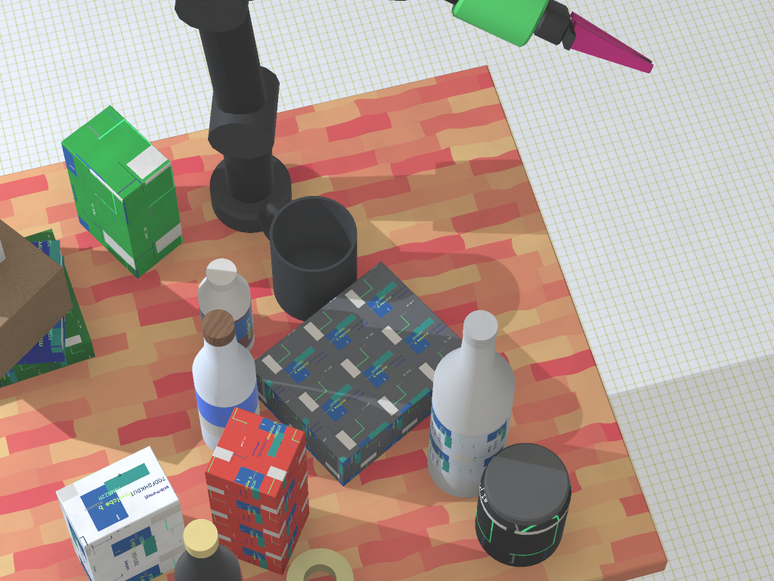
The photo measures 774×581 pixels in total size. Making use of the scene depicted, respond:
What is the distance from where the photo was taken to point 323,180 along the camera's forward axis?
89.26 inches

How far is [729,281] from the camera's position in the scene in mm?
2999

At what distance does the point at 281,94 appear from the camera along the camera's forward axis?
314.0cm

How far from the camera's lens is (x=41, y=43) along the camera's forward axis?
125.11 inches

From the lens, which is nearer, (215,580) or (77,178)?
(215,580)

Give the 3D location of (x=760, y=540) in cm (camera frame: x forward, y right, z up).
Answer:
(281.3, 50.0, -33.4)

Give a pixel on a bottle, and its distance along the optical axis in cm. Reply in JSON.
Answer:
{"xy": [222, 376], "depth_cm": 197.3}

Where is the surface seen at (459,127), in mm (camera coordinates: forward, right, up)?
(2301, 79, 178)

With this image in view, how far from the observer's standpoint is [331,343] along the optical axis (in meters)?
2.107

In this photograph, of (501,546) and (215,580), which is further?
(501,546)

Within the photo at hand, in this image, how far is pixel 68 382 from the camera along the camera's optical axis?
2.150m

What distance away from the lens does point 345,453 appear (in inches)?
80.72

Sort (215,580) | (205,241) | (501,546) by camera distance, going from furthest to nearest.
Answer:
(205,241), (501,546), (215,580)

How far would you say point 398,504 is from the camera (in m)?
2.091

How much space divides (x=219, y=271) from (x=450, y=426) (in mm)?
279

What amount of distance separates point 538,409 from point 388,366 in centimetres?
16.6

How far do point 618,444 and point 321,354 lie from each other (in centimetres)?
31.4

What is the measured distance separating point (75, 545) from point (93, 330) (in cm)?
26.0
